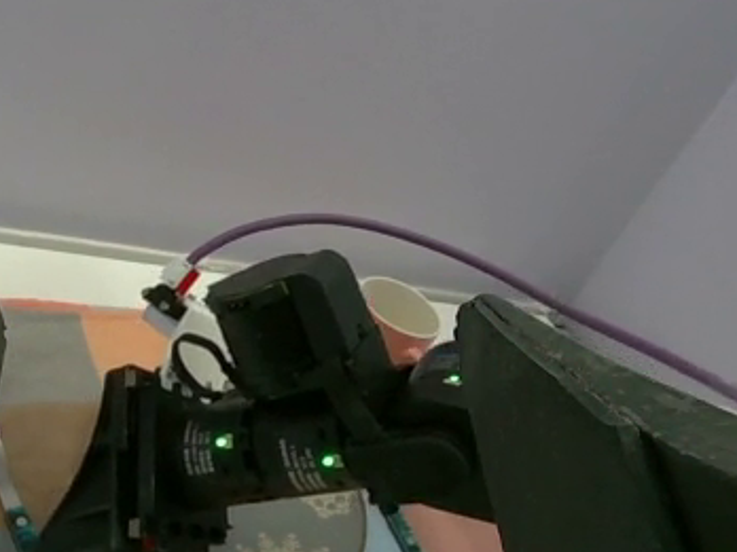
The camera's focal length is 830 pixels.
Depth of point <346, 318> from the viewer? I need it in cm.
39.9
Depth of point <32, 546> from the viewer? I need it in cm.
49.7
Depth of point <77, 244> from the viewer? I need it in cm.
78.1
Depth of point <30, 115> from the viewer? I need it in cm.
69.4
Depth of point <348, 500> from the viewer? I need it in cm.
65.5
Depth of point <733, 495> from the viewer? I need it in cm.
7.0
